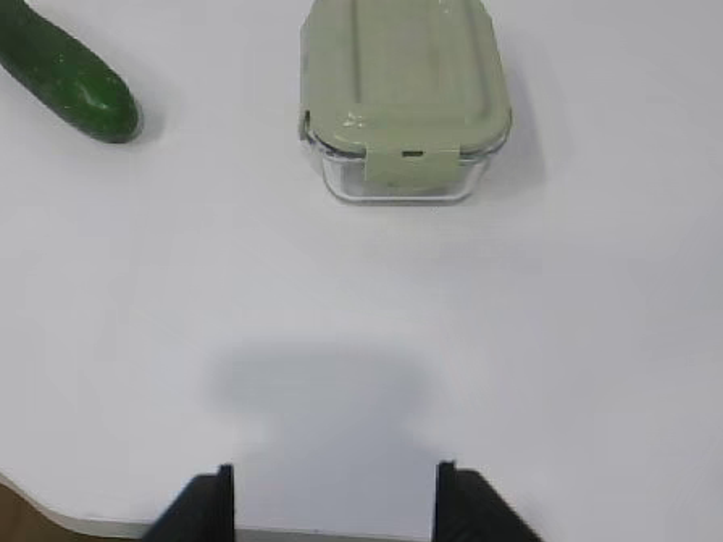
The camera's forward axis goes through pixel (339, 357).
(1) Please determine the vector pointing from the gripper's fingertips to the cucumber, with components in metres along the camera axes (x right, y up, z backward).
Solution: -0.157, 0.185, -0.318
